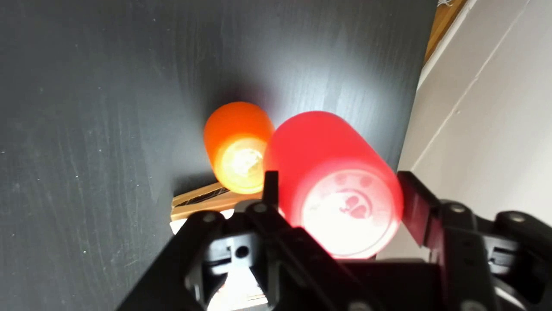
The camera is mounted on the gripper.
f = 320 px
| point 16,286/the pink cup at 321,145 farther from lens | point 16,286 |
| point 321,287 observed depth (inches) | 3 |
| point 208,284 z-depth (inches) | 4 |
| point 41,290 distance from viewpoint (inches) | 14 |
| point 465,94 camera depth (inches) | 27 |
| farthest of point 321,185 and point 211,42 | point 211,42 |
